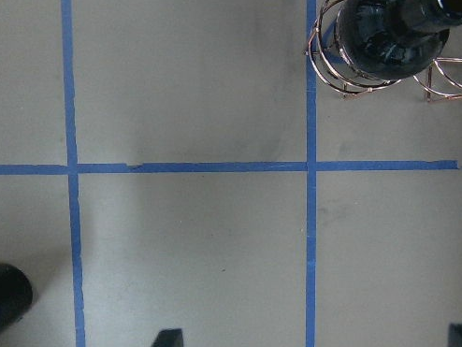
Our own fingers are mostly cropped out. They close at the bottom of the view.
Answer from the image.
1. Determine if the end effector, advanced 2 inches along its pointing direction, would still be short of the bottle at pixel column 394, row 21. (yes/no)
Yes.
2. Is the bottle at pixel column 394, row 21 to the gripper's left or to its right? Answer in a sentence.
In this image, the bottle at pixel column 394, row 21 sits on the gripper's right.
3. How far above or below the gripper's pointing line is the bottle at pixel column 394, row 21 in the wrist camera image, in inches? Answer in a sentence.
In the wrist view, the vertical jog that puts the tool tip in line with the bottle at pixel column 394, row 21 is 5.4 inches up.
